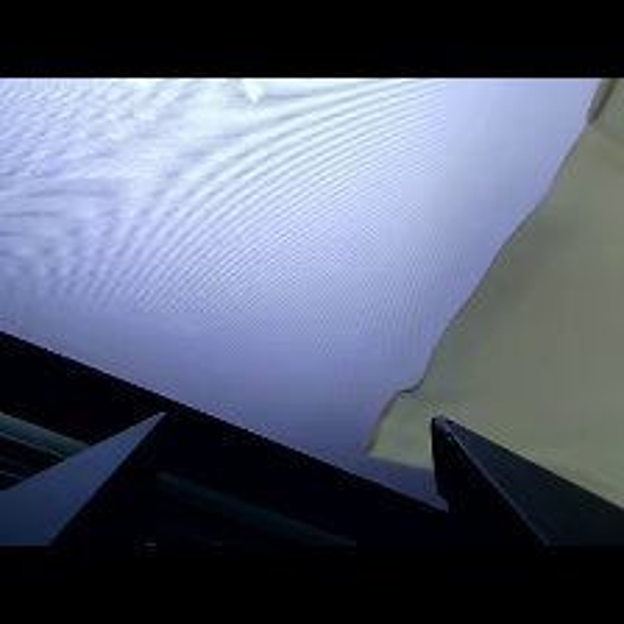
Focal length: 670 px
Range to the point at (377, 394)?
0.312 metres
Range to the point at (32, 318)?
0.280 metres
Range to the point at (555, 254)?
0.293 metres
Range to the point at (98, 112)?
0.246 metres
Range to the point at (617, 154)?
0.277 metres
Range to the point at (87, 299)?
0.278 metres
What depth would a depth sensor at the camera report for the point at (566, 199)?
0.282 metres
